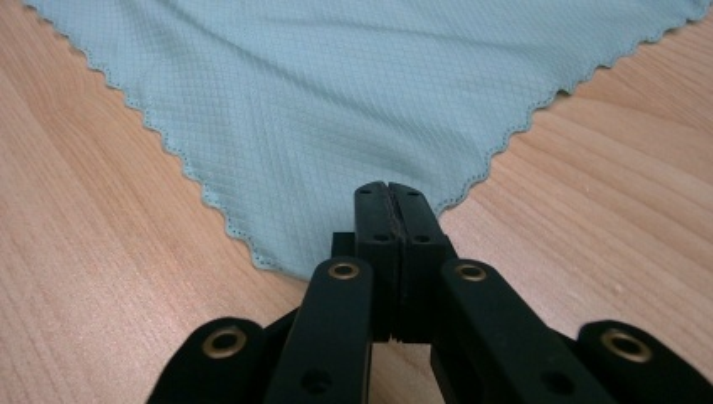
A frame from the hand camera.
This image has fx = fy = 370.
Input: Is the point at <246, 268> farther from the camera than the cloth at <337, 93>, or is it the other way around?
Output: the cloth at <337, 93>
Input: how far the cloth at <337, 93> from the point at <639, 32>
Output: approximately 0.136 m
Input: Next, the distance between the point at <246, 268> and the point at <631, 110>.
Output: approximately 0.153 m
